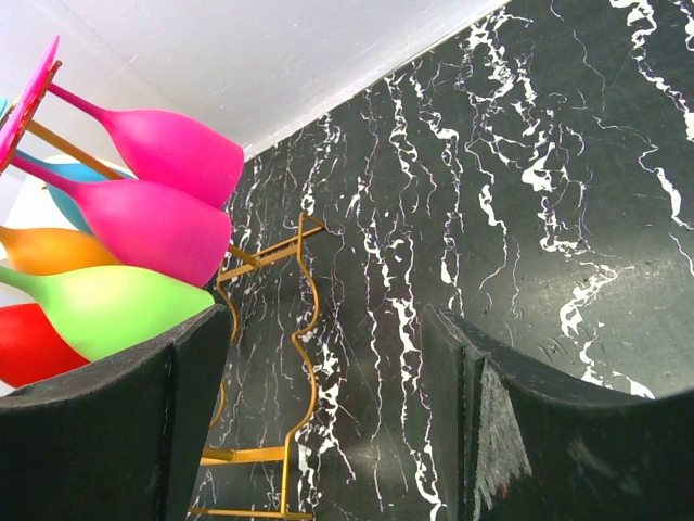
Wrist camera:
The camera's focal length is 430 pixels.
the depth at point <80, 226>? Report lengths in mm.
421
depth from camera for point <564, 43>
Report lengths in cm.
46.7
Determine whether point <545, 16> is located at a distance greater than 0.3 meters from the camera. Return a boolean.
true
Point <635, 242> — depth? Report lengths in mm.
338
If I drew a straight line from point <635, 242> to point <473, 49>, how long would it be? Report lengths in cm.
34.6
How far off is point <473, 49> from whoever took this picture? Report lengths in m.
0.553
